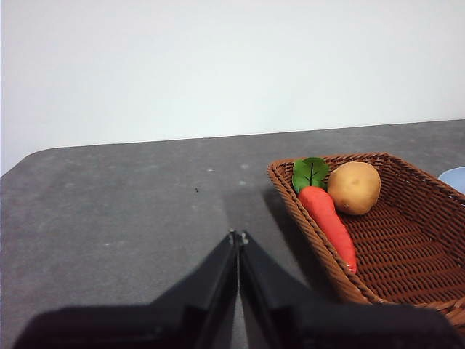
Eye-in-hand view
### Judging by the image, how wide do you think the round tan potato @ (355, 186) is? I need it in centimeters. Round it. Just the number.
6

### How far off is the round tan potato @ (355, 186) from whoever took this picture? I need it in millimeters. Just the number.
393

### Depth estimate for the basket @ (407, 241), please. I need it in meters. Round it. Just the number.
0.37

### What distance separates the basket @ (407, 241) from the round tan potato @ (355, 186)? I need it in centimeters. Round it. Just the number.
8

